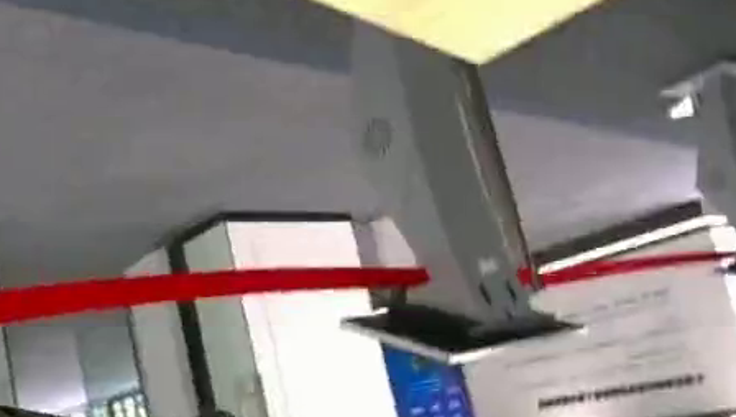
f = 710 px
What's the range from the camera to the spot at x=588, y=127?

387.5 cm

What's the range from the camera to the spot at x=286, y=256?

390.7 cm

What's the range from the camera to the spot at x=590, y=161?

459.0 cm

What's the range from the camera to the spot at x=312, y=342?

378.8 cm

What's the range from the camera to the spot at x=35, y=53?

189.3 cm

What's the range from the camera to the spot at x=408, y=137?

157.4 cm

